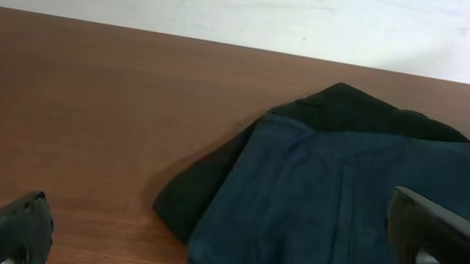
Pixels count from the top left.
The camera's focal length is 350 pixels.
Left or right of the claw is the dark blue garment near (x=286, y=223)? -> Right
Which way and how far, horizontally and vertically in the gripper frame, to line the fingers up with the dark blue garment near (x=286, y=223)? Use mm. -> 52 millimeters to the right, 153 millimeters down
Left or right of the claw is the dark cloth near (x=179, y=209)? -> Left
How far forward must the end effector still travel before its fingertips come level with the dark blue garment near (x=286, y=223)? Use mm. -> 134 millimeters
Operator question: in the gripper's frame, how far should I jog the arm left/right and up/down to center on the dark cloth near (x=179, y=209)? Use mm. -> 36 millimeters to the left, 149 millimeters down
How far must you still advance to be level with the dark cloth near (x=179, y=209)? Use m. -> 0.145 meters
